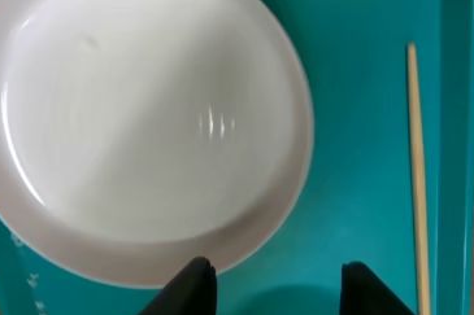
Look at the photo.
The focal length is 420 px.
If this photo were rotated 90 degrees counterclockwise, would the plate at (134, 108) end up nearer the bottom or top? bottom
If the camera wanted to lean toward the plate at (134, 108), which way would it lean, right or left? left
